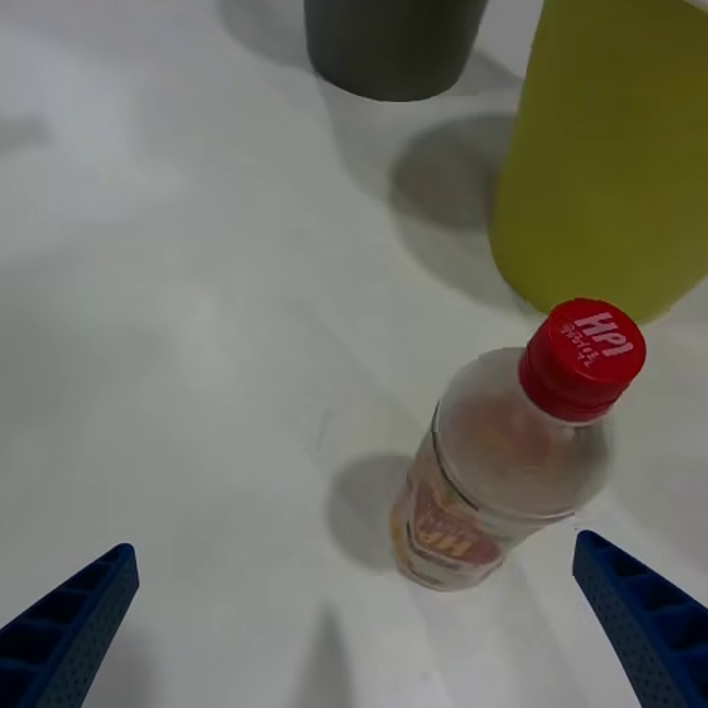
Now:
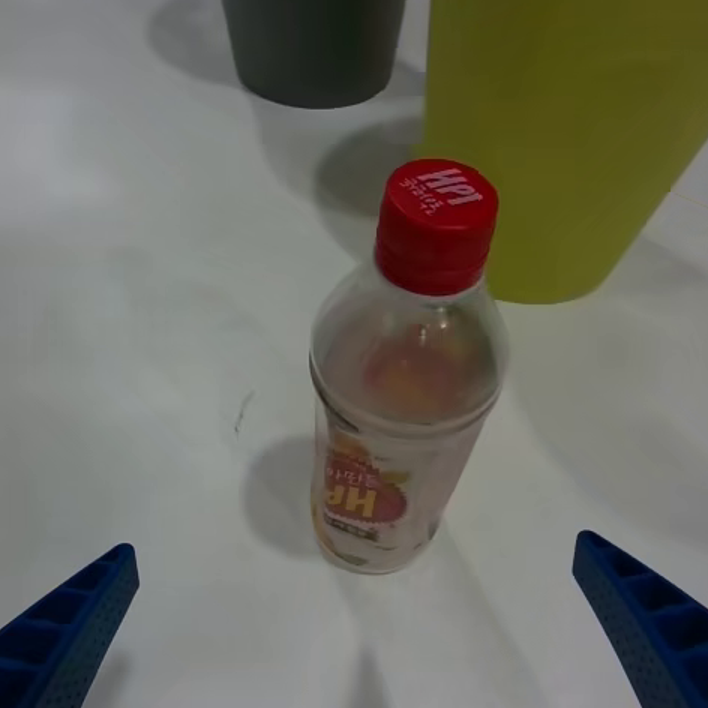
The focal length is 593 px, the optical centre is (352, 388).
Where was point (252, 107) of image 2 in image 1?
[326, 96]
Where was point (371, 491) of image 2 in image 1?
[467, 541]
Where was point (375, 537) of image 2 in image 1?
[456, 569]
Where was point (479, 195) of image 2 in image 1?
[630, 345]
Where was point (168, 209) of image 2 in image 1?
[246, 207]
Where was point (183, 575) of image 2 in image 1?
[273, 581]
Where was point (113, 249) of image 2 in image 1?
[195, 249]
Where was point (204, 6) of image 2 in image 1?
out of view
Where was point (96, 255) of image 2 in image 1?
[179, 255]
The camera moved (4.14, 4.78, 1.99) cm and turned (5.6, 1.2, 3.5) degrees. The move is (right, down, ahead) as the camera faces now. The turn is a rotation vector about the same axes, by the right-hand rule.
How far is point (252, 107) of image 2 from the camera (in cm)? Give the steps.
In image 1: (326, 96)
Lens distortion: small
Without the rotation = (326, 96) rotated by (-5.6, -1.2, -3.5) degrees = (300, 167)
Disparity in y = 167 - 107 = 60 px
Pixels from centre = 167 - 388 = -221 px
Depth = (focal length × move down - pixels from centre × move ahead) / disparity = (593 × 4.78 - (-221) × 1.99) / 60 = (2834.54 - (-439.79)) / 60 = 3274.33 / 60 = 54.6 cm
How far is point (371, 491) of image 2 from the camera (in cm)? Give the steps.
In image 1: (467, 541)
Lens distortion: small
Without the rotation = (467, 541) rotated by (-5.6, -1.2, -3.5) degrees = (469, 597)
Disparity in y = 597 - 491 = 106 px
Pixels from centre = 597 - 388 = 209 px
Depth = (focal length × move down - pixels from centre × move ahead) / disparity = (593 × 4.78 - 209 × 1.99) / 106 = (2834.54 - 415.91) / 106 = 2418.63 / 106 = 22.8 cm
